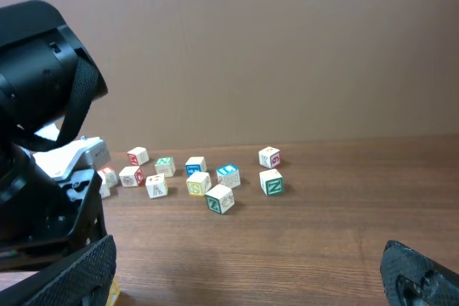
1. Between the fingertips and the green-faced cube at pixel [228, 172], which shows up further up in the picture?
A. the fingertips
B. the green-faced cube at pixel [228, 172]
B
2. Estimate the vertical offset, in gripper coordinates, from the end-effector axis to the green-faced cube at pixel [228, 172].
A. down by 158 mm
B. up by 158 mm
A
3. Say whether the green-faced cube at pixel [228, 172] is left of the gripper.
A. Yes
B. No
A
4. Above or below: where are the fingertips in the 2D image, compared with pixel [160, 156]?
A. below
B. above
A
